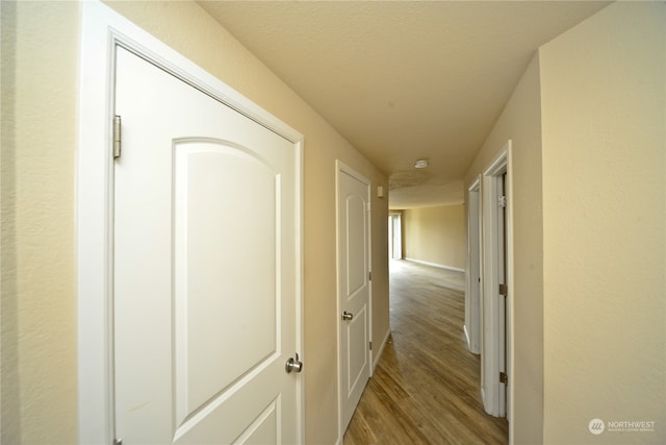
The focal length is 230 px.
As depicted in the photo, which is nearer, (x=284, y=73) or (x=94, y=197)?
(x=94, y=197)

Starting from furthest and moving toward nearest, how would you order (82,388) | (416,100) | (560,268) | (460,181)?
(460,181), (416,100), (560,268), (82,388)

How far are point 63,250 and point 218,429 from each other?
27.6 inches

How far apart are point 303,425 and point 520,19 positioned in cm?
197

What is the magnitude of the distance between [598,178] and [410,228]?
10506mm

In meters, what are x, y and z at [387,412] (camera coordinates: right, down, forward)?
(0.48, 1.66, 2.04)

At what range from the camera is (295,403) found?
3.79 feet

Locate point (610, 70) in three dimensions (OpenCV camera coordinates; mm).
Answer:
(971, -532, 818)

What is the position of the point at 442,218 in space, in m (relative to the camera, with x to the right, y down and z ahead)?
(4.14, -0.16, 8.80)

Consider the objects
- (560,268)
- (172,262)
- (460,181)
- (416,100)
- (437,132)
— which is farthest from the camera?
(460,181)

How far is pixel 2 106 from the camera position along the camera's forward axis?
0.40m

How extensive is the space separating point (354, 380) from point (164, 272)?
2020 mm

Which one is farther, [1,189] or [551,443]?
[551,443]

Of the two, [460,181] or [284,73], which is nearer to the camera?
[284,73]

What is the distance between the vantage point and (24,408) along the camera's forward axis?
1.35 ft

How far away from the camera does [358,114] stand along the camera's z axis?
1.54 meters

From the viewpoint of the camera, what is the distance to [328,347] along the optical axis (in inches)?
61.2

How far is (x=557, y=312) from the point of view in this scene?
0.91 metres

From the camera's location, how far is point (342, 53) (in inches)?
38.5

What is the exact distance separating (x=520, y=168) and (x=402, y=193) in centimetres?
435

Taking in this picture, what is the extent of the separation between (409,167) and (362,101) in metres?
1.82

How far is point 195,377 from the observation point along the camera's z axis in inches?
27.3

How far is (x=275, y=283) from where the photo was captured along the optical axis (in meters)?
1.04
